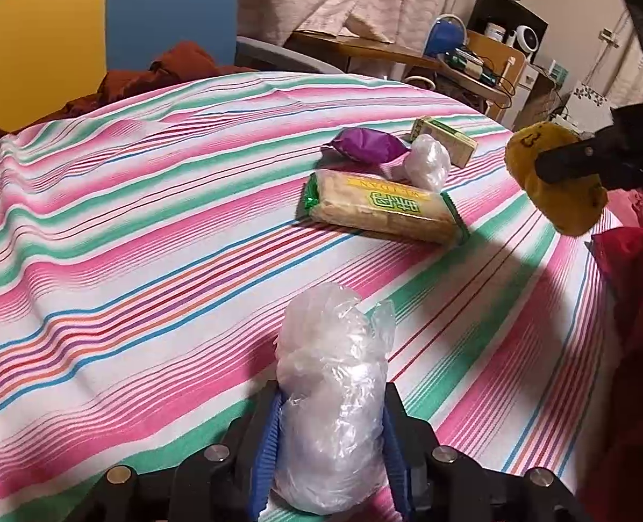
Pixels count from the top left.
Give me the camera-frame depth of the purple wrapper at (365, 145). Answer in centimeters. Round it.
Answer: about 25cm
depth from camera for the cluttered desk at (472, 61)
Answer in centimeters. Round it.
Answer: about 137cm
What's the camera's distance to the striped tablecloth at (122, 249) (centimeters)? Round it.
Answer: about 16cm
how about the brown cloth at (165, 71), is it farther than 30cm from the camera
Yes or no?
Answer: yes
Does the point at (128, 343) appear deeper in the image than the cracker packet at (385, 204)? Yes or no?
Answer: no
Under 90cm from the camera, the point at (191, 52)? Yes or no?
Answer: yes
